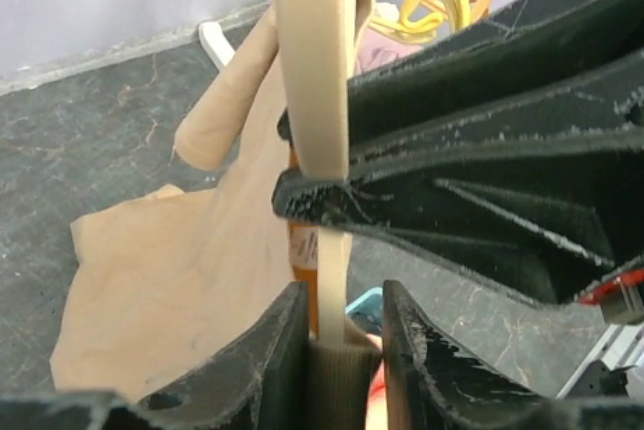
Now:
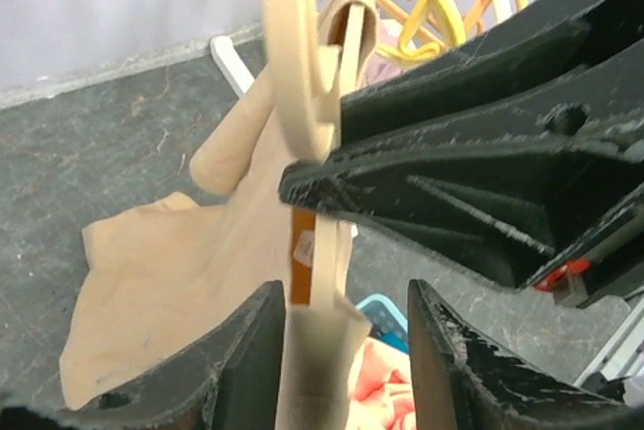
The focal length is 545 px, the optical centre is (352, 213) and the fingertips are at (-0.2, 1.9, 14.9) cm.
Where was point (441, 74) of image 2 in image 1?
[474, 49]
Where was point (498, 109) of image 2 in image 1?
[558, 94]
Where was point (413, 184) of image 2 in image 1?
[444, 189]
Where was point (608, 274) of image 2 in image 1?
out of view
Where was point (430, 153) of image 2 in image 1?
[472, 152]
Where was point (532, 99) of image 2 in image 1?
[602, 81]
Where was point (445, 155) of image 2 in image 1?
[492, 154]
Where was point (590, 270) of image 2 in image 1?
out of view
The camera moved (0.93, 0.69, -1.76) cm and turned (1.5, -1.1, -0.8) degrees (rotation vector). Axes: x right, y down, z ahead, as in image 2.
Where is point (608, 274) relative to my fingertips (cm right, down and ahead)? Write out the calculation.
Same point in image 1: out of view, so can't triangulate
Depth ~ 15.5 cm
Right of the camera = (x - centre x) * depth / focal length = (608 - 352) * 15.5 / 545 = 7.3 cm
Down from the camera = (y - centre y) * depth / focal length = (274 - 213) * 15.5 / 545 = 1.7 cm
From the fingertips = (right, down, depth) - fingertips = (7.3, 1.7, 15.5) - (-0.2, 1.9, 14.9) = (7.5, -0.2, 0.6) cm
Between the fingers? no
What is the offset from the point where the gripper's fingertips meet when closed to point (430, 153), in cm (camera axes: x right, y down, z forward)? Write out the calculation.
Same point in image 1: (472, 152)
Lens distortion: small
With the camera's turn undone = (472, 152) rotated by (-1.5, 1.1, 0.8) degrees = (483, 168)
Disparity in x = 483 - 430 = 53 px
Pixels from centre = 483 - 352 = 131 px
Depth = (focal length * move right - pixels from centre * move ahead) / disparity = (545 * 0.93 - 131 * (-1.76)) / 53 = (506.85 - (-230.56)) / 53 = 737.41 / 53 = 13.9 cm
Right of the camera = (x - centre x) * depth / focal length = (430 - 352) * 13.9 / 545 = 2.0 cm
Down from the camera = (y - centre y) * depth / focal length = (153 - 213) * 13.9 / 545 = -1.5 cm
From the fingertips = (right, down, depth) - fingertips = (2.0, -1.5, 13.9) - (-0.2, 1.9, 14.9) = (2.2, -3.4, -1.0) cm
Between the fingers? no
